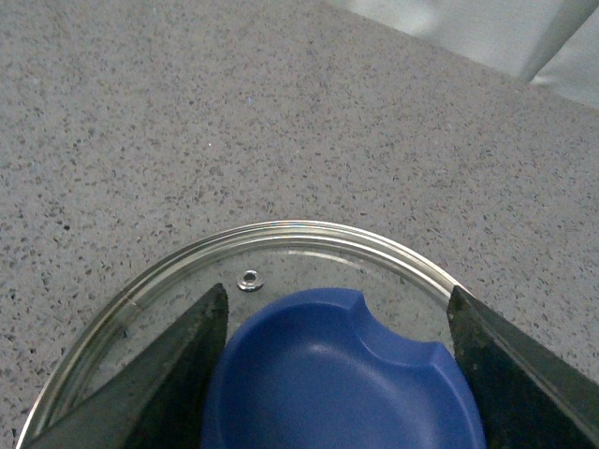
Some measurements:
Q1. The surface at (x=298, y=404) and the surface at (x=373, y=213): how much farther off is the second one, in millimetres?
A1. 106 mm

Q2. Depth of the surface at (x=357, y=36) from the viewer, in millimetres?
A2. 301 mm

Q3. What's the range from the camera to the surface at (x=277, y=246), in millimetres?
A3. 162 mm

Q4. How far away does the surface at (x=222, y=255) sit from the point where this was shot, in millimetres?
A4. 153 mm

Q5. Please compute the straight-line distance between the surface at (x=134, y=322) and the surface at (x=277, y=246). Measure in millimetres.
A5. 63 mm

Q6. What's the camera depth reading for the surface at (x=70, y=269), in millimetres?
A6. 143 mm

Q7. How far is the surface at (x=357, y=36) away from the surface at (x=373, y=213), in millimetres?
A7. 187 mm

